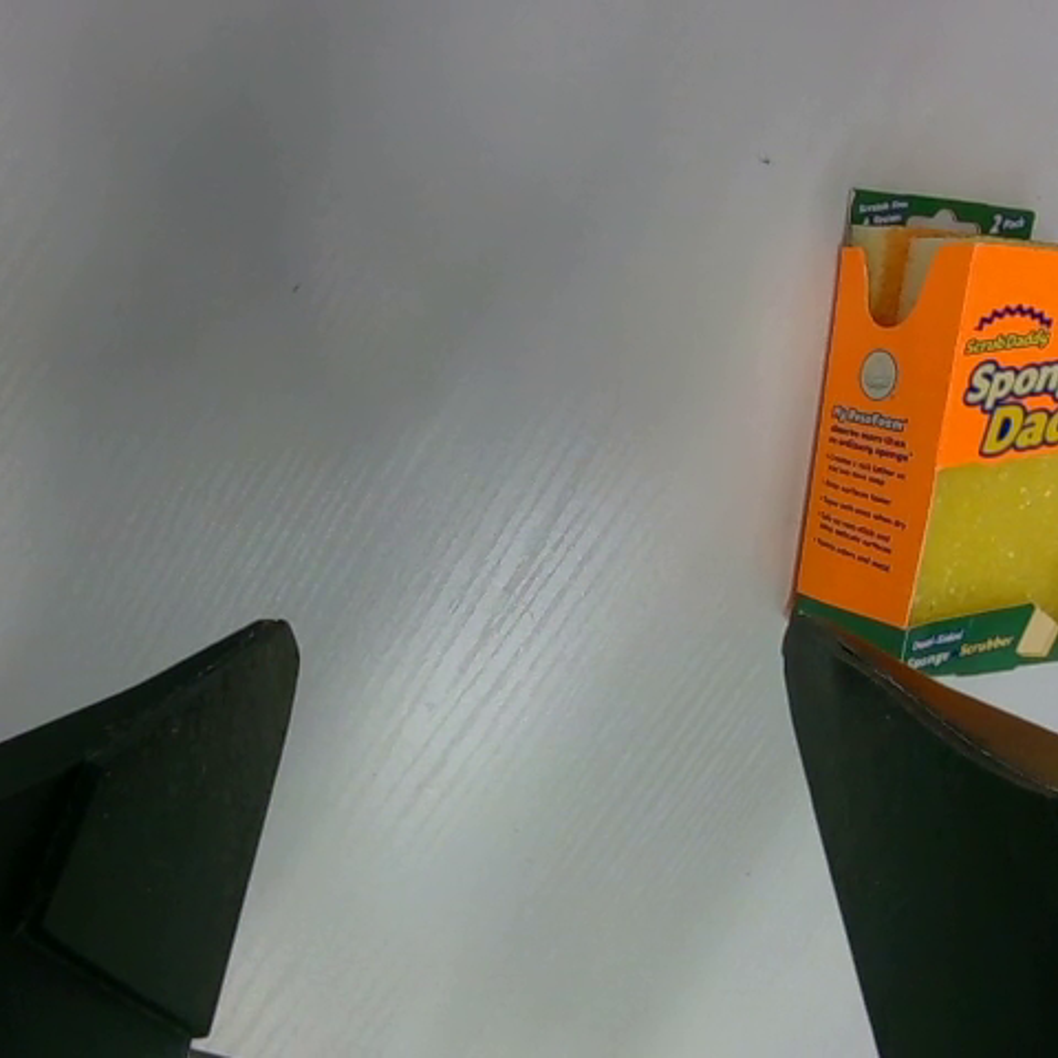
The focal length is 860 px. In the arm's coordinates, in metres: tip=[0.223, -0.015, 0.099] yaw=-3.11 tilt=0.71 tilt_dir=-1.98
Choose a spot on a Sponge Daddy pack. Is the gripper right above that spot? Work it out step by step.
Sponge Daddy pack: pixel (988, 351)
Where the gripper would land: (427, 529)
Gap right in the image: about 0.133 m
Gap up in the image: about 0.046 m
Image right, in the arm's axes = (cos(yaw), sin(yaw)) = (cos(-3.11), sin(-3.11)) = (-1.000, -0.032)
Image up, in the arm's axes = (-sin(yaw), cos(yaw)) = (0.032, -1.000)
Move = gap right * image right + gap up * image up = 0.133 * (-1.000, -0.032) + 0.046 * (0.032, -1.000) = (-0.132, -0.050) m
Goal = tip + move = (0.223, -0.015) + (-0.132, -0.050) = (0.091, -0.065) m
Length of the move = sqrt((-0.132)^2 + (-0.050)^2) = 0.141 m
Lined up (within 0.02 m)? 0.141 >= 0.02, so no
